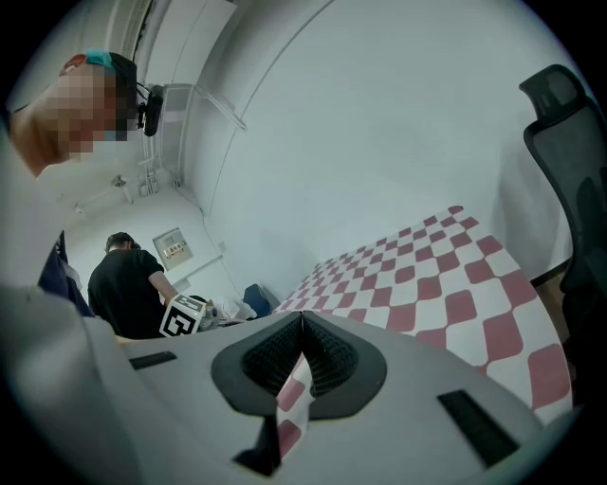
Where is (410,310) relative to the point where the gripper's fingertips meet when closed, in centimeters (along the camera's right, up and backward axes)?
(26.7, -11.6, -17.7)

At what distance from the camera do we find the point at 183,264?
1746 mm

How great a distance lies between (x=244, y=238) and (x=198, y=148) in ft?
4.444

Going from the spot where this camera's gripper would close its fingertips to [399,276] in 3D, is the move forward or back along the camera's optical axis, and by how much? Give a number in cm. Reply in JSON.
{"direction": "forward", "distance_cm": 31.1}

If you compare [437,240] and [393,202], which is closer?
[437,240]

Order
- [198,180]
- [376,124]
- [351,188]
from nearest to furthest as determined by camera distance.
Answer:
[376,124] → [351,188] → [198,180]

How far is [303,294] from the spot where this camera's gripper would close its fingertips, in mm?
728

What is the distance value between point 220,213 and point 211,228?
0.566 m

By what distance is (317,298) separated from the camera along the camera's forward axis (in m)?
0.644

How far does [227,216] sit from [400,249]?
181.8 cm

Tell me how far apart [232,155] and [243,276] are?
1796 millimetres

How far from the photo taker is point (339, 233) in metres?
0.927

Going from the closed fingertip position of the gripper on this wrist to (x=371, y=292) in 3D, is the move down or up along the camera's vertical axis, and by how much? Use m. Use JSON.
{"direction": "down", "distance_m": 0.121}

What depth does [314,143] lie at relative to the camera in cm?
74.0

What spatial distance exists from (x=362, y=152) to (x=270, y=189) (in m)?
0.723

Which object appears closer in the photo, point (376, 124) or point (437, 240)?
point (437, 240)

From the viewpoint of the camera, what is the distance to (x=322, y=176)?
0.812 metres

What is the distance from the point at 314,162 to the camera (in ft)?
2.613

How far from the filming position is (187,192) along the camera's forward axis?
6.729 feet

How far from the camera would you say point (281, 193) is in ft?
3.425

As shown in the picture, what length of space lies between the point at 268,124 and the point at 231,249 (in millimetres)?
1750

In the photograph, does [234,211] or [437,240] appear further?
[234,211]

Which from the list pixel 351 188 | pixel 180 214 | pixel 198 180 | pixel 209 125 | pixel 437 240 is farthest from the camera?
pixel 180 214

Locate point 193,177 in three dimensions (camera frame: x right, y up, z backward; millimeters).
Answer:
(-1751, 1011, -1819)

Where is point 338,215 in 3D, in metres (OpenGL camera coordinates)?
(0.214, 0.163, -0.873)

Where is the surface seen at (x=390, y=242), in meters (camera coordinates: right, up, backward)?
(0.446, -0.003, -0.675)

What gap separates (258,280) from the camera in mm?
1984
